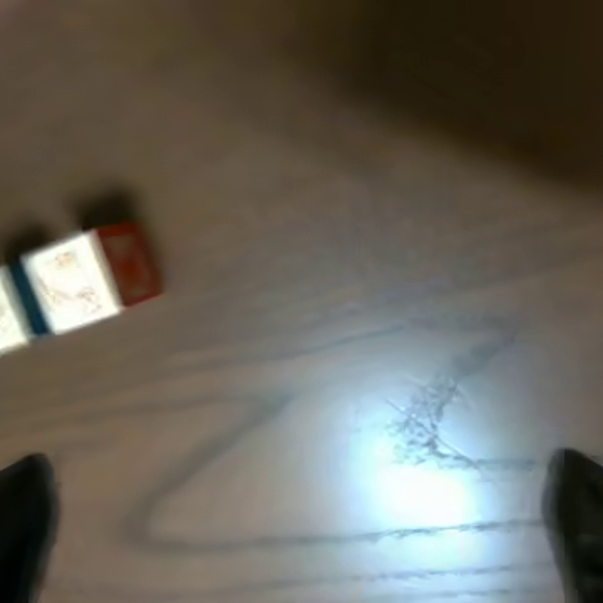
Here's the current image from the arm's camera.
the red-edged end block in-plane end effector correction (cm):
6.3 to the left and 0.7 up
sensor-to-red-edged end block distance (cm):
19.9
